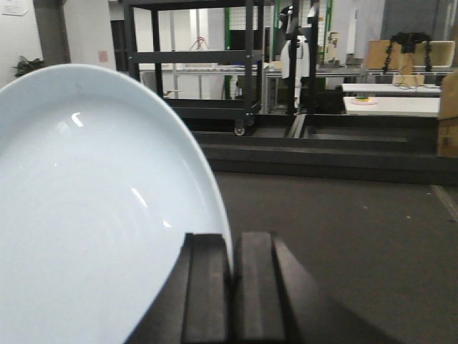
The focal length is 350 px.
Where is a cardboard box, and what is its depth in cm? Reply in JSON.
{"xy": [449, 94], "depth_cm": 103.4}
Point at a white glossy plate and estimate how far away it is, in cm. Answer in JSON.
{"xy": [107, 180], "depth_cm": 17.5}
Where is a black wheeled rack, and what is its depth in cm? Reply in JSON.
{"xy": [242, 111], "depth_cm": 170.4}
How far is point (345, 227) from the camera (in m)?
0.772
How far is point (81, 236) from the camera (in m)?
0.172
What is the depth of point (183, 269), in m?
0.089
